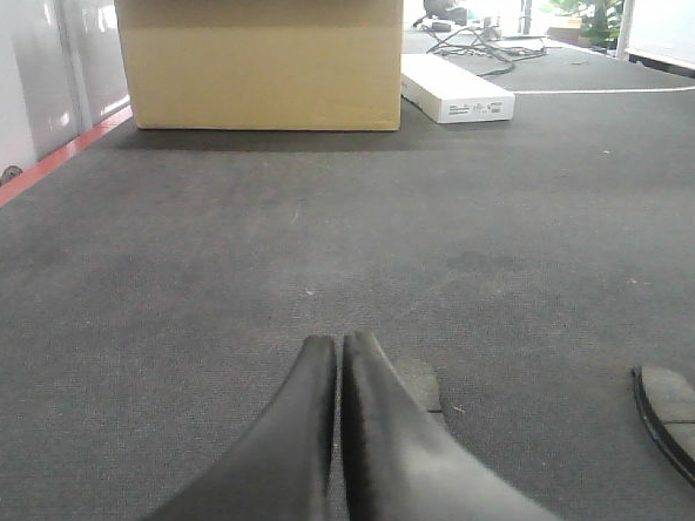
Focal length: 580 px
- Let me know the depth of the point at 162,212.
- approx. 64.7 cm
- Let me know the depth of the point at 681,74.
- approx. 151.8 cm
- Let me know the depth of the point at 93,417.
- approx. 35.6 cm
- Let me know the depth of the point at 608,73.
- approx. 151.2 cm
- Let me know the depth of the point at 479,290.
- approx. 48.9 cm
